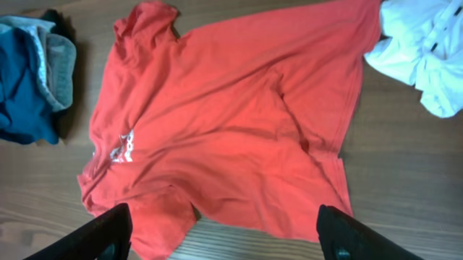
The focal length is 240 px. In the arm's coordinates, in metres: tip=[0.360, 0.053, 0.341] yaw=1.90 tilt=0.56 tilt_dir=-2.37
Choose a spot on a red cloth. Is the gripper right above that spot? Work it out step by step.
Red cloth: at (226, 105)
Spot straight below the gripper: (280, 161)
Offset right in the image ≈ -0.104 m
Offset up in the image ≈ 0.109 m
Image right, in the arm's axes = (cos(yaw), sin(yaw)) = (cos(1.90), sin(1.90)) = (-0.323, 0.946)
Image up, in the arm's axes = (-sin(yaw), cos(yaw)) = (-0.946, -0.323)
Move = offset right × image right + offset up × image up = -0.104 × (-0.323, 0.946) + 0.109 × (-0.946, -0.323) = (-0.070, -0.134) m
New position = tip + move = (0.360, 0.053) + (-0.070, -0.134) = (0.290, -0.081) m
Length of the move = √((-0.070)² + (-0.134)²) = 0.151 m
Lined up (within 0.02 m)? 0.151 ≥ 0.02, so no
